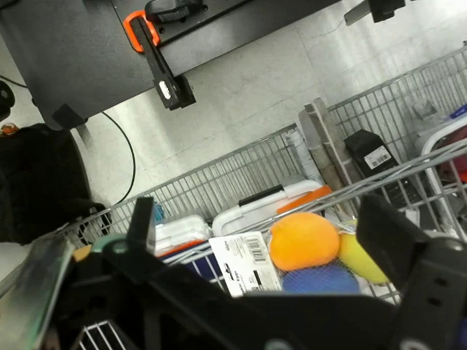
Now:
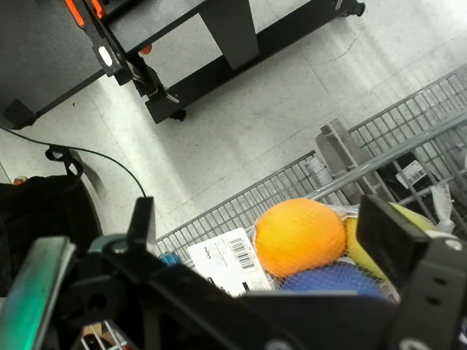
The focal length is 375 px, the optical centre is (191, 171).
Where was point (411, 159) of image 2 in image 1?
[379, 144]
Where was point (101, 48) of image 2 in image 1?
[161, 83]
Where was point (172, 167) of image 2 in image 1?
[159, 123]
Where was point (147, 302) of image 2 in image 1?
on the gripper
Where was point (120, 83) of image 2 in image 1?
[171, 108]
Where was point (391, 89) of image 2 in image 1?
[370, 70]
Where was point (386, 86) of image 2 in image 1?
[365, 67]
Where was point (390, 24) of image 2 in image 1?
hidden
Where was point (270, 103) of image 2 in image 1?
[259, 71]
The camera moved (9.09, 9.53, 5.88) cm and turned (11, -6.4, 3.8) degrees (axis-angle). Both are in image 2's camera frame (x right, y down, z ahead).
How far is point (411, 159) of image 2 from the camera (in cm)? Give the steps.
In image 1: (379, 144)
Lens distortion: small
With the camera's turn undone = (379, 144) rotated by (-11, 6.4, -3.8) degrees = (435, 202)
Disparity in y = 202 - 159 = 43 px
Pixels from centre = 202 - 171 = 31 px
Depth = (focal length * move down - pixels from centre * move ahead) / disparity = (375 * 9.53 - 31 * 5.88) / 43 = (3573.75 - 182.28) / 43 = 3391.47 / 43 = 78.9 cm
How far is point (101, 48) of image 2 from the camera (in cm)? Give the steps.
In image 1: (161, 83)
Lens distortion: small
With the camera's turn undone = (161, 83) rotated by (-11, 6.4, -3.8) degrees = (200, 157)
Disparity in y = 157 - 48 = 109 px
Pixels from centre = 157 - 171 = -14 px
Depth = (focal length * move down - pixels from centre * move ahead) / disparity = (375 * 9.53 - (-14) * 5.88) / 109 = (3573.75 - (-82.32)) / 109 = 3656.07 / 109 = 33.5 cm
